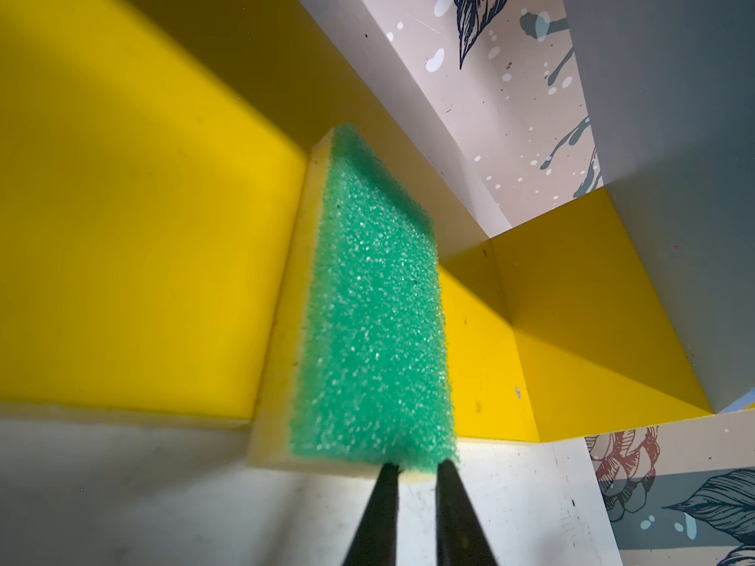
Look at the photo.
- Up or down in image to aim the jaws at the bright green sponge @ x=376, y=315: up
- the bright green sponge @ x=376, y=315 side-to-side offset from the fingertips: 12 mm to the left
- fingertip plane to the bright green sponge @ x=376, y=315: 32 mm
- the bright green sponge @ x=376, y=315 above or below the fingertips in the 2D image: above
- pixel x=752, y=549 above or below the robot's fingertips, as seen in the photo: below
